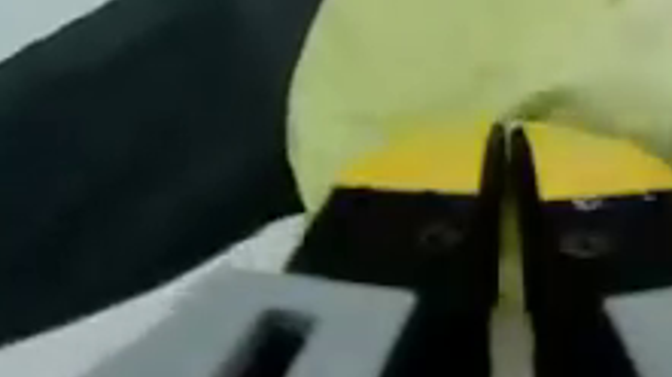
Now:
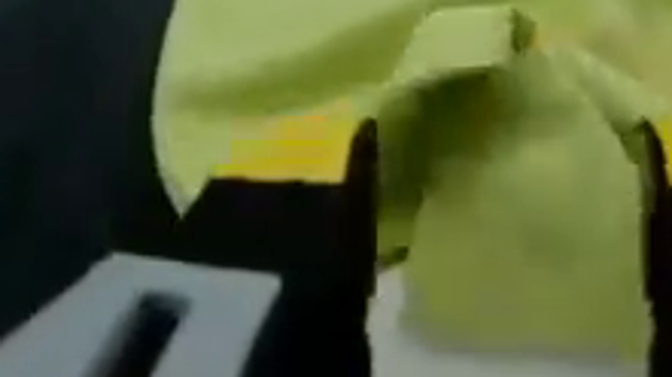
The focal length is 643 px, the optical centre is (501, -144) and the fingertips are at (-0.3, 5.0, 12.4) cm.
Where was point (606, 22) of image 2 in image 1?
[654, 85]
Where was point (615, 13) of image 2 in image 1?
[662, 79]
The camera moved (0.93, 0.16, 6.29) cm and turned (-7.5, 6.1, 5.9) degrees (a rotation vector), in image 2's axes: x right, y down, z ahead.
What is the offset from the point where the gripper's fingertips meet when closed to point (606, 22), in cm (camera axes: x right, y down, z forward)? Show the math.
In image 1: (654, 85)
Lens distortion: too large to triangulate
Depth ≈ 21.1 cm
Right of the camera ≈ 3.6 cm
Down from the camera ≈ 5.6 cm
Offset = (right, down, depth) - fingertips = (3.6, 5.6, 21.1) - (-0.3, 5.0, 12.4) = (3.9, 0.6, 8.7) cm
Would closing now pinch that exact spot? no
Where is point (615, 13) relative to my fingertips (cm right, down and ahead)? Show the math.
In image 1: (662, 79)
Lens distortion: too large to triangulate
Depth ≈ 21.5 cm
Right of the camera ≈ 3.9 cm
Down from the camera ≈ 5.4 cm
Offset = (right, down, depth) - fingertips = (3.9, 5.4, 21.5) - (-0.3, 5.0, 12.4) = (4.2, 0.4, 9.1) cm
Would closing now pinch that exact spot? no
